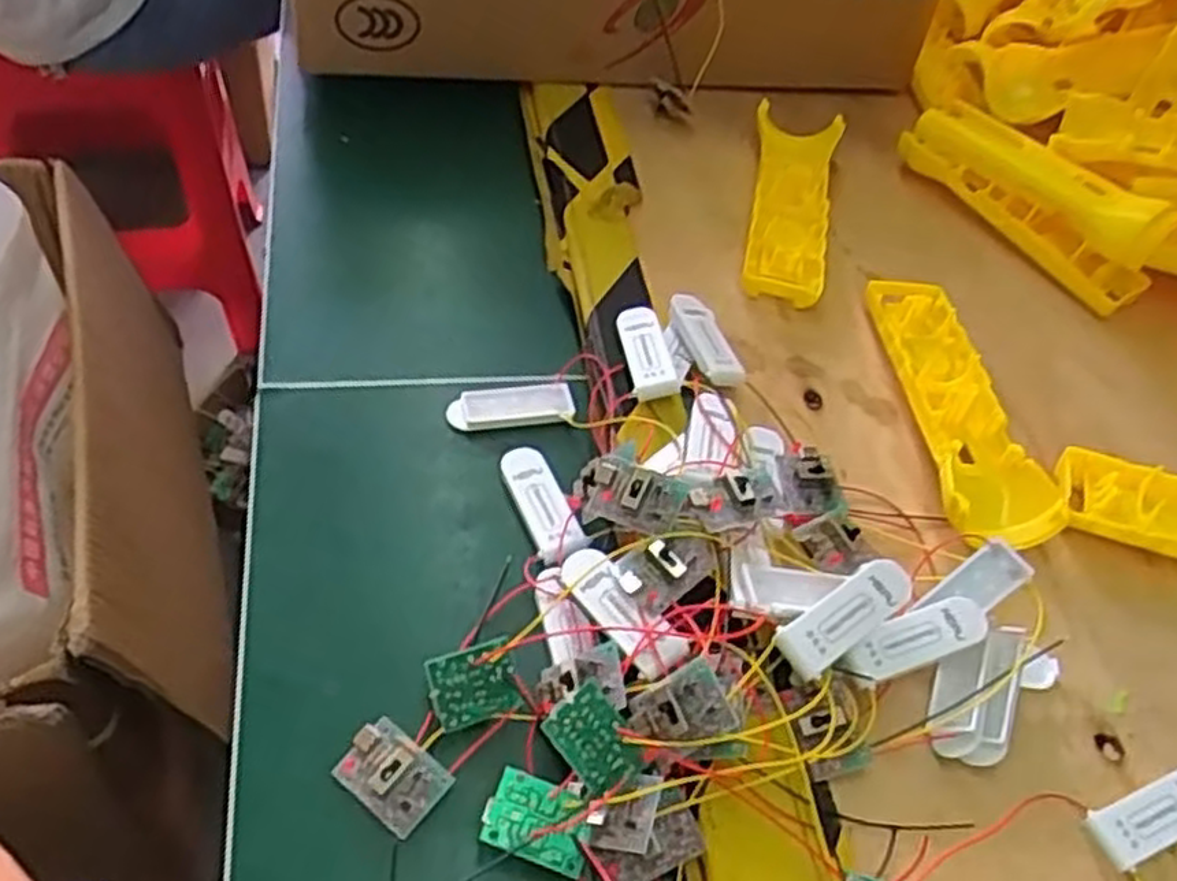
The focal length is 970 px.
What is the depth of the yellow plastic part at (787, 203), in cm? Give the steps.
Opposite edges: (835, 116), (810, 307)
Physical size ≈ 11.0 cm
Apparent size = √((835 - 810)² + (307 - 116)²) = 193 px
Depth = focal length · physical size / apparent size = 970 · 11.0 / 193 = 55.3 cm
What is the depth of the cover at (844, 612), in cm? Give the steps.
Opposite edges: (787, 660), (906, 572)
Physical size ≈ 5.5 cm
Apparent size = √((906 - 787)² + (660 - 572)²) = 148 px
Depth = focal length · physical size / apparent size = 970 · 5.5 / 148 = 36.0 cm
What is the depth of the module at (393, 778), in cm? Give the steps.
Opposite edges: (352, 740), (431, 812)
Physical size ≈ 3.7 cm
Apparent size = √((431 - 352)² + (812 - 740)²) = 107 px
Depth = focal length · physical size / apparent size = 970 · 3.7 / 107 = 33.5 cm
